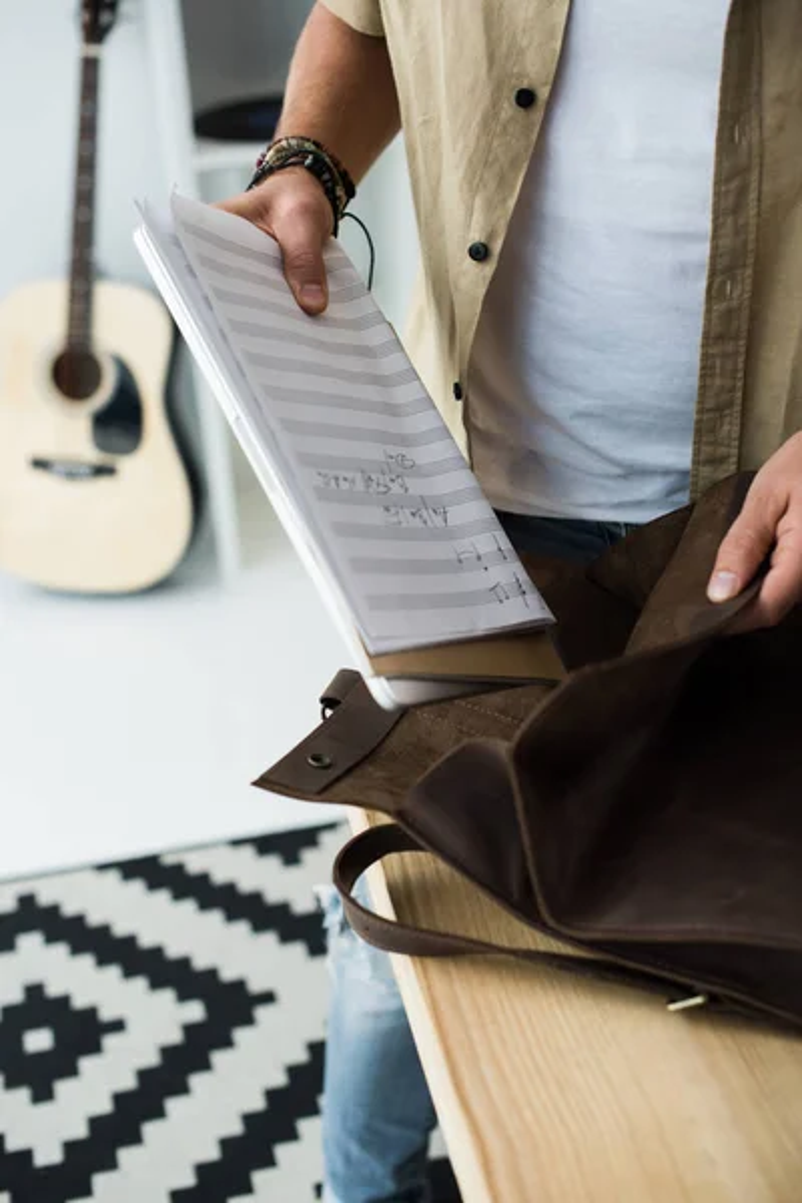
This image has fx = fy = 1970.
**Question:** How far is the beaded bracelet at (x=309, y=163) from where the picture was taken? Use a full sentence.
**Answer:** The estimated depth of the beaded bracelet at (x=309, y=163) from the camera is 136 centimetres.

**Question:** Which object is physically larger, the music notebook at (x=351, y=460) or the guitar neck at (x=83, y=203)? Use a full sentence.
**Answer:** By real-world size, the winner out of the guitar neck at (x=83, y=203) and the music notebook at (x=351, y=460) is the guitar neck.

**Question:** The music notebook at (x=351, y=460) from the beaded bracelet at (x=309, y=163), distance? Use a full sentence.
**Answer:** The distance of the music notebook at (x=351, y=460) from the beaded bracelet at (x=309, y=163) is about 34 centimetres.

